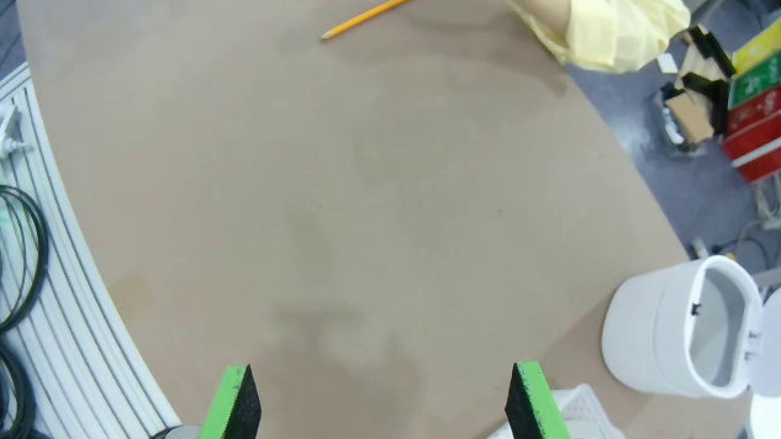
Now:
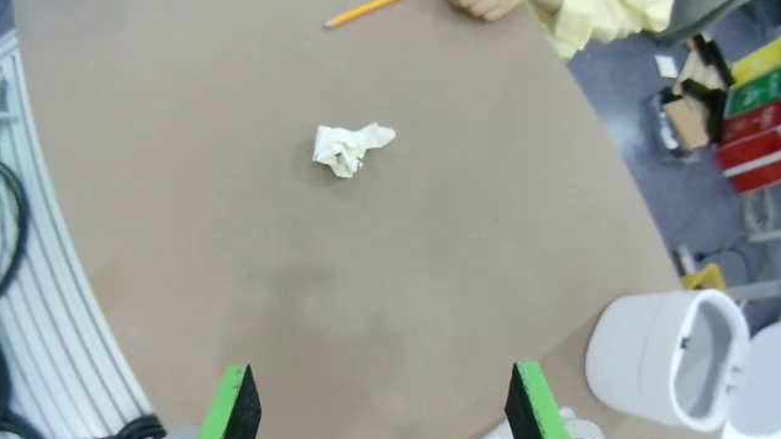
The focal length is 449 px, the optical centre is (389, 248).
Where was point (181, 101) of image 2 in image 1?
[191, 117]
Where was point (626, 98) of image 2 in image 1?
[628, 97]
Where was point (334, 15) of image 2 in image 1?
[330, 27]
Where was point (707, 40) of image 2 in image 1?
[704, 32]
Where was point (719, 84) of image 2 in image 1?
[720, 75]
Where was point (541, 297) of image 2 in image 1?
[550, 282]
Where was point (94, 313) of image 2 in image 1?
[115, 329]
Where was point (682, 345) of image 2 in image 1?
[693, 312]
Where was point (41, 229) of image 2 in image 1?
[61, 251]
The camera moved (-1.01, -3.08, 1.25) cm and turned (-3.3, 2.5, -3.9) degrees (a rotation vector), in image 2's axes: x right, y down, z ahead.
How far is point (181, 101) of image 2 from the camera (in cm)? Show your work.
Same point in image 1: (191, 117)
Lens distortion: too large to triangulate
Depth ≈ 40.2 cm
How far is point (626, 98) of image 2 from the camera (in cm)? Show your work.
Same point in image 1: (628, 97)
Lens distortion: too large to triangulate
Depth ≈ 165.2 cm
